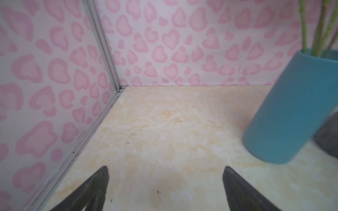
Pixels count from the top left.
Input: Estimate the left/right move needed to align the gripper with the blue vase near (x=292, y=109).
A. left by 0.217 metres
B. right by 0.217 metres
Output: B.
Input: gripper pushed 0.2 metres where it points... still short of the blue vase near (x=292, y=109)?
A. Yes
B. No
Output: B.
